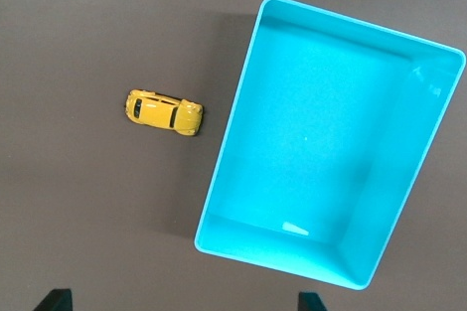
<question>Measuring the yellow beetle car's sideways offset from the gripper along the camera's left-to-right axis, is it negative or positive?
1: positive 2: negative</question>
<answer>2</answer>
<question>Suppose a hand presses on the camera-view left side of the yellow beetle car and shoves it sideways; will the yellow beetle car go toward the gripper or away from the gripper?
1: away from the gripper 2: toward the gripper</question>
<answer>2</answer>
